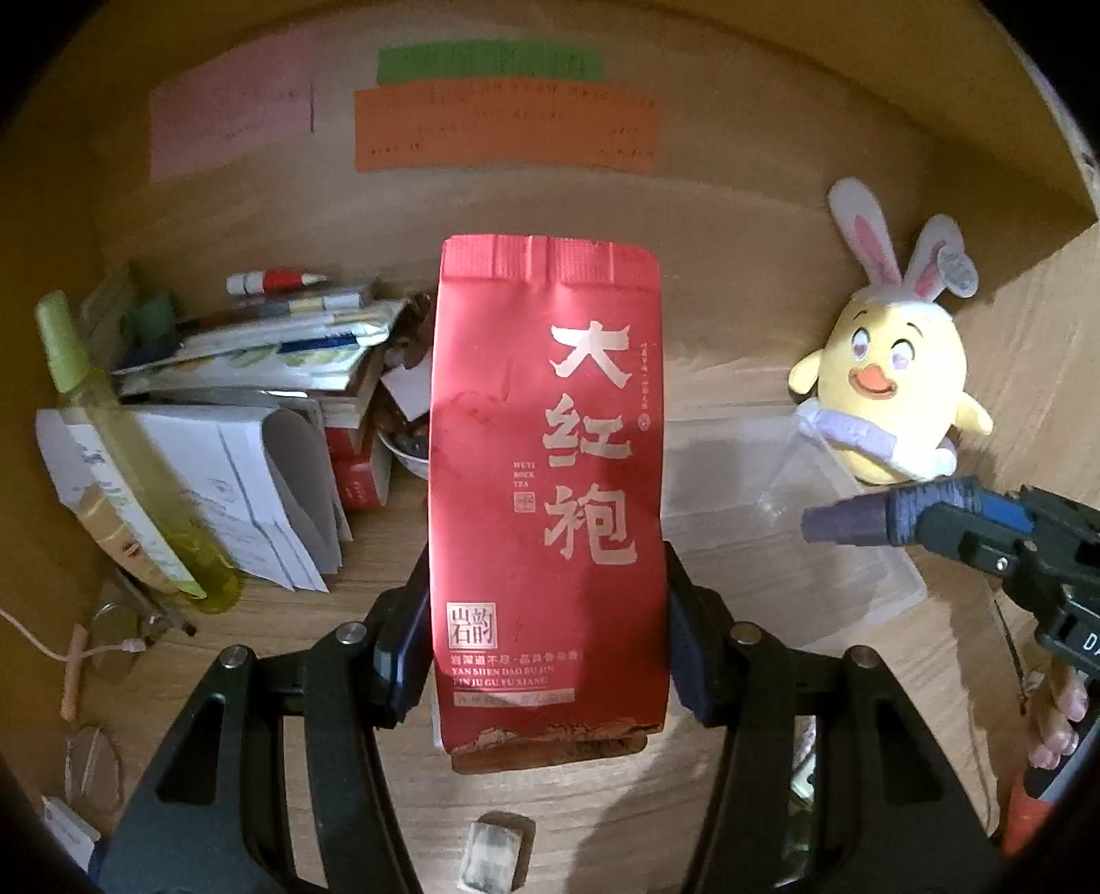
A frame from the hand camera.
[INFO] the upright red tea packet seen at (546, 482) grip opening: 5.3 centimetres
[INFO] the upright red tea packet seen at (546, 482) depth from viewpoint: 9.2 centimetres
